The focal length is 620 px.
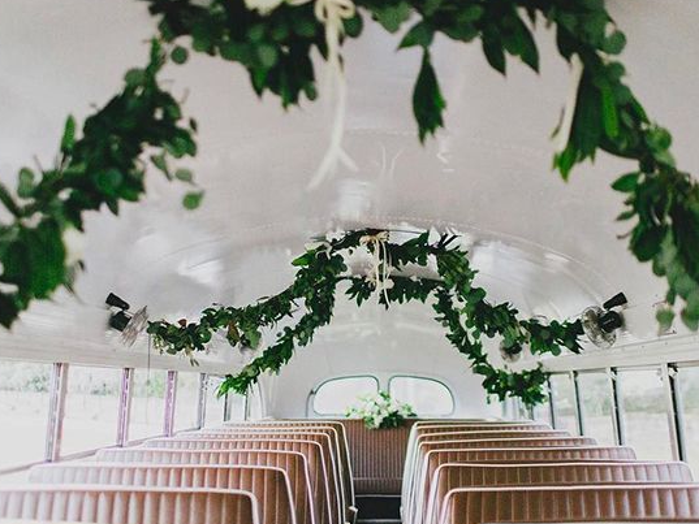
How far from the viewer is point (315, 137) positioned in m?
2.93

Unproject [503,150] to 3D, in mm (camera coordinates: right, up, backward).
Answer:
(721, 525, -2906)

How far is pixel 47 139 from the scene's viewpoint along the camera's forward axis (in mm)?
2387

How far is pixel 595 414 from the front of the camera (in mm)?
6019

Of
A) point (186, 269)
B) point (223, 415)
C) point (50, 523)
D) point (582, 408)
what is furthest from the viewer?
point (223, 415)

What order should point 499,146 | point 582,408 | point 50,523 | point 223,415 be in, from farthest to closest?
1. point 223,415
2. point 582,408
3. point 499,146
4. point 50,523

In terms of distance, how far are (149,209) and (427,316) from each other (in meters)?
5.95

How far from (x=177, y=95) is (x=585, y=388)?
5.31 meters

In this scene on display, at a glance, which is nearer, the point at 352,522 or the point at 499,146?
the point at 499,146

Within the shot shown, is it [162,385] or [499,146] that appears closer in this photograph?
[499,146]

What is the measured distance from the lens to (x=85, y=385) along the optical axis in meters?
4.98

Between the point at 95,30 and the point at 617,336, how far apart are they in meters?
4.05

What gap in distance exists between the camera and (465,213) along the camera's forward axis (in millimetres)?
4139

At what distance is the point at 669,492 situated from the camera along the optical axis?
237cm

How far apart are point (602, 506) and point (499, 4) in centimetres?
190

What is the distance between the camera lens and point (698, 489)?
240 cm

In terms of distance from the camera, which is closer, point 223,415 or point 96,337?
point 96,337

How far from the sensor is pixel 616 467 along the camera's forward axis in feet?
10.2

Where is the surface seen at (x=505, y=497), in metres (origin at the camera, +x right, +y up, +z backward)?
(0.58, -0.88, -2.30)

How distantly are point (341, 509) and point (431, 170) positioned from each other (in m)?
3.19

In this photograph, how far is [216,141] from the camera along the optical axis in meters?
2.84

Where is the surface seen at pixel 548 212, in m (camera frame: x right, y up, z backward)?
(1.19, 0.30, -3.70)

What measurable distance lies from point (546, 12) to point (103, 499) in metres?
2.13
